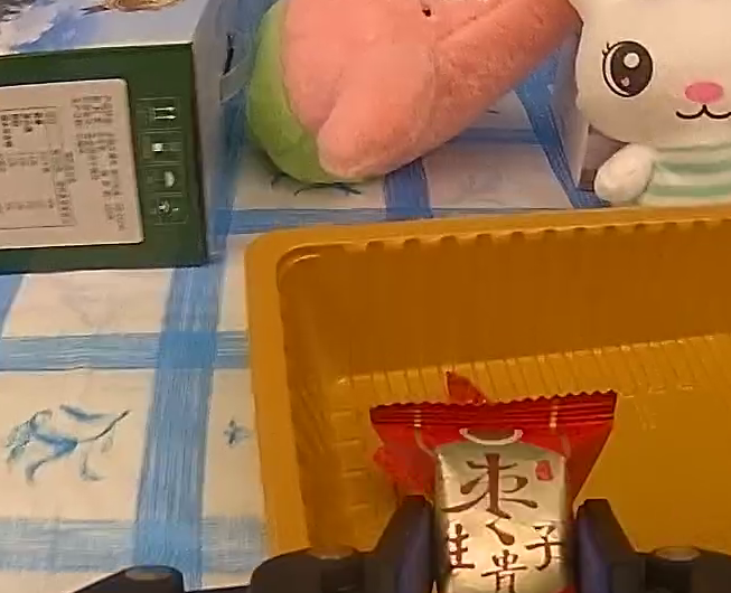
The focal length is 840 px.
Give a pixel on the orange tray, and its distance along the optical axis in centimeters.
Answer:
(644, 267), 36.8 centimeters

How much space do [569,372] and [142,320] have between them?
0.21 m

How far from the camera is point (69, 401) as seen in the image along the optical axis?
0.37 m

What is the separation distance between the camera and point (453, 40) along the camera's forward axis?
1.531ft

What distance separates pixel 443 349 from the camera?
0.37 meters

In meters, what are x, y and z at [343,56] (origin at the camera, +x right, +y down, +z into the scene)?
(-0.015, -0.133, 0.451)

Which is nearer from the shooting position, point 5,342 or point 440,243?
point 440,243

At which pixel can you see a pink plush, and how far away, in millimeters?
[420, 44], 458 millimeters

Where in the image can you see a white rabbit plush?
(689, 77)

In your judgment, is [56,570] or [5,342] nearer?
[56,570]

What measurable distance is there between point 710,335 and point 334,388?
18.8 centimetres

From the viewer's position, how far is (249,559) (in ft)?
1.00

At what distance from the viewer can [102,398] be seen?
1.210 ft

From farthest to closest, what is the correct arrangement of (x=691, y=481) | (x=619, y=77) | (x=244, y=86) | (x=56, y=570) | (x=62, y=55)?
(x=244, y=86), (x=619, y=77), (x=62, y=55), (x=691, y=481), (x=56, y=570)

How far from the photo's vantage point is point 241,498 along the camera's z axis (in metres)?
0.33

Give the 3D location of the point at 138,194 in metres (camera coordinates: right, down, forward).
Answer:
(-0.118, -0.052, 0.417)

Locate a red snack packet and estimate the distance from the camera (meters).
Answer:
[498,491], 0.146 meters

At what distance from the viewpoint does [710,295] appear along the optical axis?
0.38 meters

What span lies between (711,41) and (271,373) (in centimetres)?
27.3

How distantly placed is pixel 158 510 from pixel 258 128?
0.25m

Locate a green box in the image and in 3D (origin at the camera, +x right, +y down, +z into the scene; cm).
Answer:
(50, 133), at (-16.0, -8.0, 39.3)

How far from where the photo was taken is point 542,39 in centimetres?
46.4
